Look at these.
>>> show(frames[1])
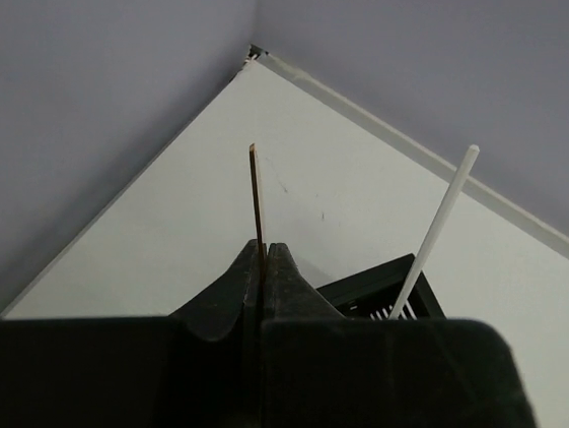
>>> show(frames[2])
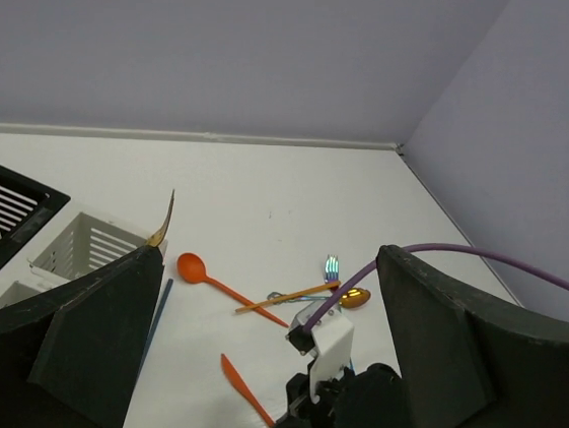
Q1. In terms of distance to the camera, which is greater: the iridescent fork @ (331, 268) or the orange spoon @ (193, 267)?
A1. the iridescent fork

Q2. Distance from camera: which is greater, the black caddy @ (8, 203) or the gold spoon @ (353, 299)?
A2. the gold spoon

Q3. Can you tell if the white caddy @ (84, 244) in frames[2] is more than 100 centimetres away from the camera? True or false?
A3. false

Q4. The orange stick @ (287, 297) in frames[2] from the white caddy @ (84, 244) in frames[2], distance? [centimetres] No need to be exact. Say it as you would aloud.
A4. twenty-eight centimetres

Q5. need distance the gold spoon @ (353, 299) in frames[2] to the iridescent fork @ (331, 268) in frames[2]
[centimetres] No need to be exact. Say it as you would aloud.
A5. six centimetres

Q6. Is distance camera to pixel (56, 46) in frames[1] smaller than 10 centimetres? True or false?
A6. false

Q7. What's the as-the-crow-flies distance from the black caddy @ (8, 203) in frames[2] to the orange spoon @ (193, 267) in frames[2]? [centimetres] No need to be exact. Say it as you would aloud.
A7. twenty-three centimetres

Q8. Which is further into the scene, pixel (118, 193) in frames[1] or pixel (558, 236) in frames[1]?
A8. pixel (558, 236) in frames[1]

